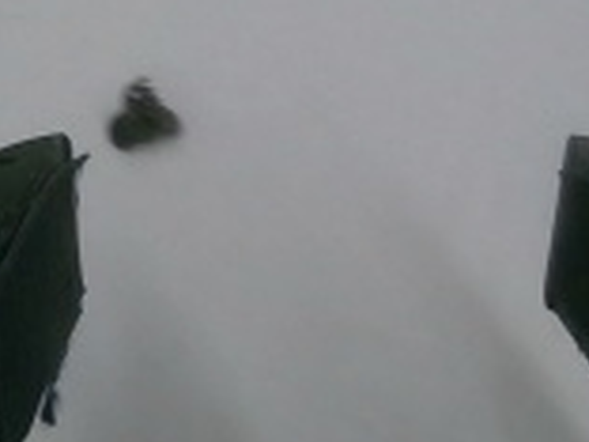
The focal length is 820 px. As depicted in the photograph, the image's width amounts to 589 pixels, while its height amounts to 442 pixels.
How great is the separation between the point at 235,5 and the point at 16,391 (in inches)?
6.56

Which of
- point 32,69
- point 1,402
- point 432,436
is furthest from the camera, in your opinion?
point 32,69

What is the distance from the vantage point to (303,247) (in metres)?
0.178

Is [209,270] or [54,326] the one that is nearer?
[54,326]

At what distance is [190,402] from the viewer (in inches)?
6.01

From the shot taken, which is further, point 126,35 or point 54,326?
point 126,35

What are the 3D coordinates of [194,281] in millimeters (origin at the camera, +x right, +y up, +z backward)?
(-21, -12, -169)

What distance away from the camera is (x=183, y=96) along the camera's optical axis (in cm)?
20.1

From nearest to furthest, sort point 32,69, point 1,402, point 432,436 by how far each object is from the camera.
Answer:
point 1,402
point 432,436
point 32,69

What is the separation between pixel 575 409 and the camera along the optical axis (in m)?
0.165

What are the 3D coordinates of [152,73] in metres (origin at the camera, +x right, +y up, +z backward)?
(-0.036, 0.037, -0.204)

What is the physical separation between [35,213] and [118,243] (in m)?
0.091

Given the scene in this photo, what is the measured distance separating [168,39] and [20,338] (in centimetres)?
14.7

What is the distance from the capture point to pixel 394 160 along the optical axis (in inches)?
7.81

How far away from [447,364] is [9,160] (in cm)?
10.4

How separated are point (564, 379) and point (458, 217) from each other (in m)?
0.042

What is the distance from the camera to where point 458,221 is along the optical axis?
19.0 cm

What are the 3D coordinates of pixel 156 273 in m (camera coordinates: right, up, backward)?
(-0.028, -0.011, -0.168)

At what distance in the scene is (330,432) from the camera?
154mm

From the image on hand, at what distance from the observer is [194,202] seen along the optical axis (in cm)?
18.1

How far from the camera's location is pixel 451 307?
0.175 meters

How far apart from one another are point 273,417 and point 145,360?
0.026 metres

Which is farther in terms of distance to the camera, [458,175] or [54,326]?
[458,175]
